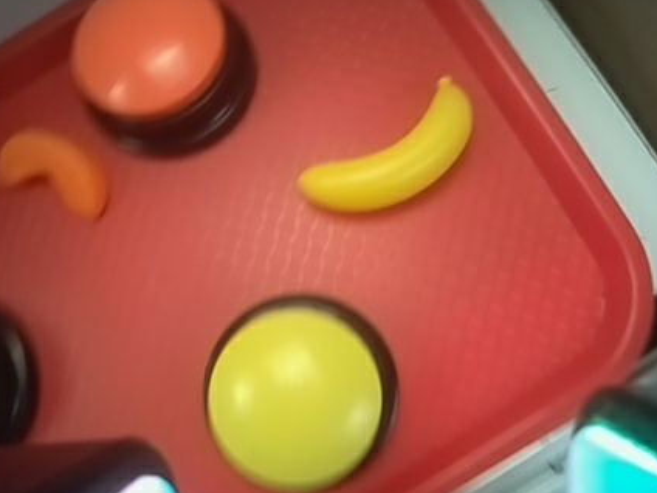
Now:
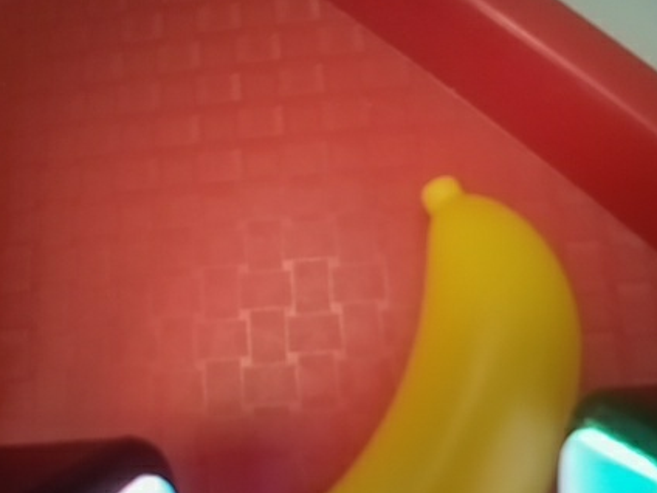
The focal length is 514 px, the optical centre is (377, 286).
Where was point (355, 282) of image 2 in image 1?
[405, 109]
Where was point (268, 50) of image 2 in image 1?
[401, 18]
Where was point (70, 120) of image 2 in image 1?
[318, 18]
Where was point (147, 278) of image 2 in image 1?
[333, 84]
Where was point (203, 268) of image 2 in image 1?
[353, 87]
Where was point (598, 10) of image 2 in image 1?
[529, 44]
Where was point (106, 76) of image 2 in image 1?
[336, 6]
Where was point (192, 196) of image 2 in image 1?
[357, 61]
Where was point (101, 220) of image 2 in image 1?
[321, 59]
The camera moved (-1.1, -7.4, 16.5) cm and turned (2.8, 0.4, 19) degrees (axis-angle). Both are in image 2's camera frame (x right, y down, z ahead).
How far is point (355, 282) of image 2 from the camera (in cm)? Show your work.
In image 1: (405, 109)
Lens distortion: small
Without the rotation = (405, 109) rotated by (-2.8, -0.4, -19) degrees = (347, 137)
Shift in y = 137 - 282 = -145 px
Pixels from centre = 137 - 286 = -149 px
Depth = (focal length * move down - pixels from centre * move ahead) / shift = (514 * (-7.4) - (-149) * 16.5) / (-145) = (-3803.6 - (-2458.5)) / (-145) = -1345.1 / (-145) = 9.3 cm
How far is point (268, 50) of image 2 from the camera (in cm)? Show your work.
In image 1: (401, 18)
Lens distortion: small
Without the rotation = (401, 18) rotated by (-2.8, -0.4, -19) degrees = (315, 56)
Shift in x = 315 - 268 = 47 px
Pixels from centre = 315 - 377 = -62 px
Depth = (focal length * move right - pixels from centre * move ahead) / shift = (514 * (-1.1) - (-62) * 16.5) / 47 = (-565.4 - (-1023)) / 47 = 457.6 / 47 = 9.7 cm
